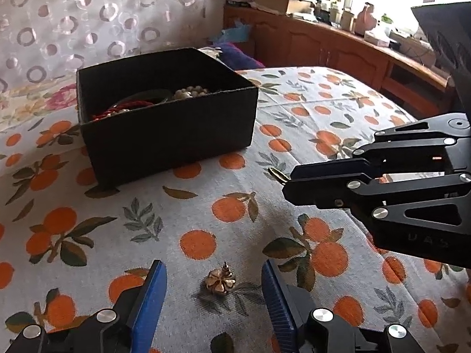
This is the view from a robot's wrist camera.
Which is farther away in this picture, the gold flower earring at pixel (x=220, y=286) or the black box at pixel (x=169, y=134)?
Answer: black box
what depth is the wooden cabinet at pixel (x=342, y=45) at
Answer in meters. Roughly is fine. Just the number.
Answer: 1.11
